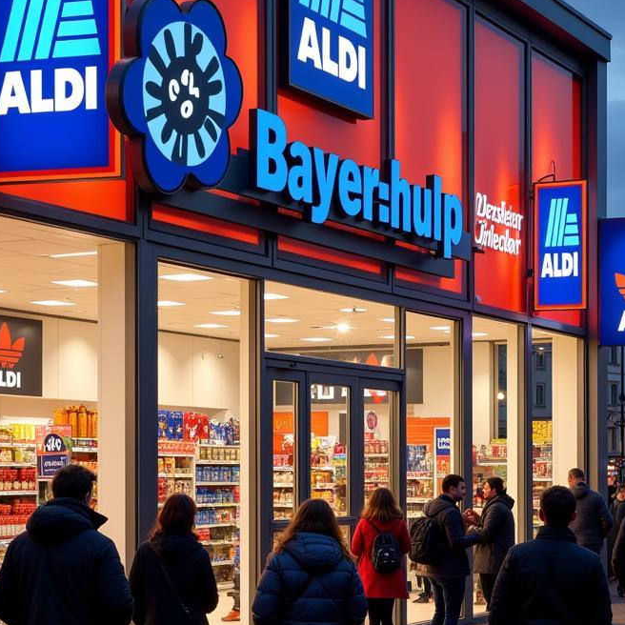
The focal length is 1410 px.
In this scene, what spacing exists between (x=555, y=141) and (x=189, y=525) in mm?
13187

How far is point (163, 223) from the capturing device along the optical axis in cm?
1184

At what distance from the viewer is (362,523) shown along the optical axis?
12.8 metres

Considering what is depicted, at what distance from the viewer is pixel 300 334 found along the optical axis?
14.2 meters

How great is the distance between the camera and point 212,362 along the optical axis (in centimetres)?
1947

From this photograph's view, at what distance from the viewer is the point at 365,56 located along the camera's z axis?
15.1 m

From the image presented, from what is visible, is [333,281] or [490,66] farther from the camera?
[490,66]

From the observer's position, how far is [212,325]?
16.3m

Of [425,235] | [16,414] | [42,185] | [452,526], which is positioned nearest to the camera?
[42,185]

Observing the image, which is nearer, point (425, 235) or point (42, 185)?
point (42, 185)

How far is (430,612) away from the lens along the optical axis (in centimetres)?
1696

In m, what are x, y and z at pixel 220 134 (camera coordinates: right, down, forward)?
(-0.76, -1.46, 11.70)

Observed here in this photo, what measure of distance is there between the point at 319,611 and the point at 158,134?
4702 mm

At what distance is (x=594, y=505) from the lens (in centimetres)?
1681

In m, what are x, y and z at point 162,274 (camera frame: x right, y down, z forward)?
(-1.35, -0.34, 12.71)

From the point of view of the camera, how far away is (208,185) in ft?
38.1

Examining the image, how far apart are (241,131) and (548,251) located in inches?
289

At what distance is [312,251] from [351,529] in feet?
9.62

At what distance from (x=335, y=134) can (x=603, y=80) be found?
8.38 metres

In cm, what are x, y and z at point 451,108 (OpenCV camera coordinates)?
(168, -247, 1711)

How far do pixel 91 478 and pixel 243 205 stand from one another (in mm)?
6100

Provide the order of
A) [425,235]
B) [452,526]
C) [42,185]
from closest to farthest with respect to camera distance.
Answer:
[42,185] < [452,526] < [425,235]

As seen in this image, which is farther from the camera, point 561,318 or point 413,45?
point 561,318
